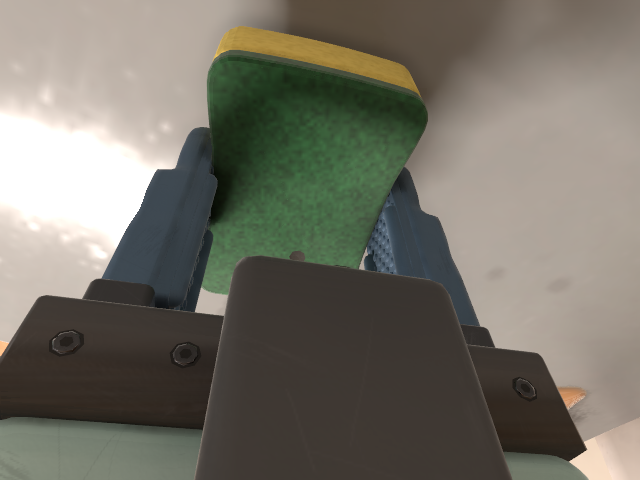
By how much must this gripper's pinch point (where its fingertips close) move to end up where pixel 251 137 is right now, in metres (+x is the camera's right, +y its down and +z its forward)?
(-0.012, -0.007, -0.035)

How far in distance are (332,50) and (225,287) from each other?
0.096 meters

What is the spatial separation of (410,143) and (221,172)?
59 mm

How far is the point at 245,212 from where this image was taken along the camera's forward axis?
14.0cm

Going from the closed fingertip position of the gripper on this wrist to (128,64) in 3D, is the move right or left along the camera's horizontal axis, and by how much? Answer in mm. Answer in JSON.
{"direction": "left", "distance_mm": 66}

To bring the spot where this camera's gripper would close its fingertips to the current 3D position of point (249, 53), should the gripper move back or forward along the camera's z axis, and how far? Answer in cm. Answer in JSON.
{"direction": "back", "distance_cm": 4.6}

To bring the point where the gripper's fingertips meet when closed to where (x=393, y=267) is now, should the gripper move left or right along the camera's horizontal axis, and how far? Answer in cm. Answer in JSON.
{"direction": "right", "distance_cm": 3.0}

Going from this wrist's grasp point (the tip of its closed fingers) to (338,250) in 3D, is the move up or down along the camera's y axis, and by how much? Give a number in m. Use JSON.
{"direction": "down", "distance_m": 0.027}

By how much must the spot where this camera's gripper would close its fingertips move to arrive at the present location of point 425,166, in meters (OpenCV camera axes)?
(0.058, -0.011, 0.037)

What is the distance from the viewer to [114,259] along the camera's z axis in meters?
0.090

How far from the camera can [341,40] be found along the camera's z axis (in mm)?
156

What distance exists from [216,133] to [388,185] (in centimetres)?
5.5

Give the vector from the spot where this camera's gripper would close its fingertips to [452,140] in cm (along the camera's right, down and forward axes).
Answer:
(6.8, -2.1, 2.9)

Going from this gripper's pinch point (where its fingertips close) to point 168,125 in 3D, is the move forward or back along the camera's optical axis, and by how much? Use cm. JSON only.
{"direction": "forward", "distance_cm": 2.0}

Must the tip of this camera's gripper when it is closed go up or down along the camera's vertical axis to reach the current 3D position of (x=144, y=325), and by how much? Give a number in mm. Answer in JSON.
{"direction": "down", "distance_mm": 37}

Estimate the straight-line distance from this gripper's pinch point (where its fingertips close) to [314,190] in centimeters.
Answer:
2.3

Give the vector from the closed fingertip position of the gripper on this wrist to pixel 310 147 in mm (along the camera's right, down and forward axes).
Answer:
(5, -5, -31)

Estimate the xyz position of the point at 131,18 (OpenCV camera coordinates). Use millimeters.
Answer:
(-68, -80, 149)

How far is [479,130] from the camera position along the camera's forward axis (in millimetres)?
182

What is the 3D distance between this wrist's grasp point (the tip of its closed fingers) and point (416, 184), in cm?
7.1
